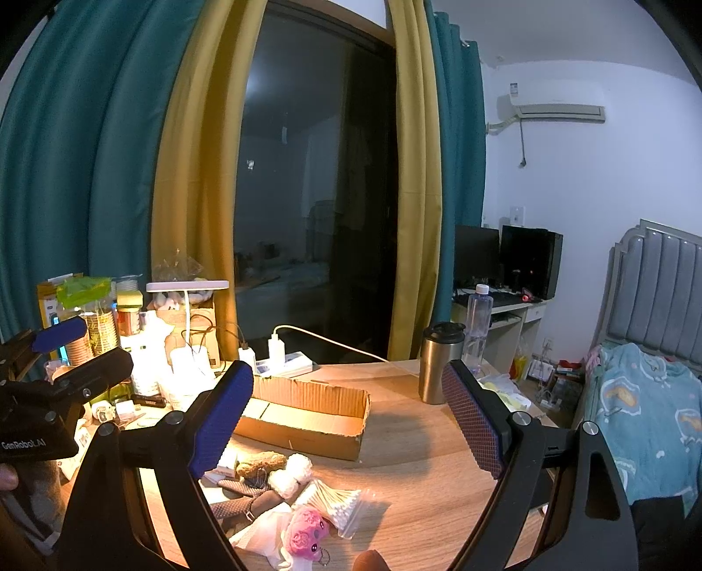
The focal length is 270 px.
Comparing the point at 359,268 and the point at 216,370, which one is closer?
the point at 216,370

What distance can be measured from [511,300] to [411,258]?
75.9 centimetres

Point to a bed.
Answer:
(645, 395)

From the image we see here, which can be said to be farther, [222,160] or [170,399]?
[222,160]

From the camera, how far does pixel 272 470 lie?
31.3 cm

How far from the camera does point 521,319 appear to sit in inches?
55.07

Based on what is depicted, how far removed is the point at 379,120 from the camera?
120.3cm

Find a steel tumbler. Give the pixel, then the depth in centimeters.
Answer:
[437,363], 49.2 centimeters

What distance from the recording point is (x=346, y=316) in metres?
1.244

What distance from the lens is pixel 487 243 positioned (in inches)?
61.51

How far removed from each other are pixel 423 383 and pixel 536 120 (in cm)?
226.1

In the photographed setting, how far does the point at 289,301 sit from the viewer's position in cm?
108.9

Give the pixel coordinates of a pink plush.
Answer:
(305, 532)

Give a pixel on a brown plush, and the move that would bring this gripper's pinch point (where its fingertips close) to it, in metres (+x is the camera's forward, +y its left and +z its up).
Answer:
[261, 464], offset (0.184, 0.123, -0.216)

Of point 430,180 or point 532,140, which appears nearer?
point 430,180

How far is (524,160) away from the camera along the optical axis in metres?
1.633

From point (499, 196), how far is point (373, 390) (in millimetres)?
1990

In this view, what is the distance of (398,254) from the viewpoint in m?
1.060

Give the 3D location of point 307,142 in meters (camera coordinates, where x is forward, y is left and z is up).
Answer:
(1.041, 0.171, 0.624)

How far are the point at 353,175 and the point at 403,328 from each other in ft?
2.404

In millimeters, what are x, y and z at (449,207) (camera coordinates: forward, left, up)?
(1096, -449, 351)
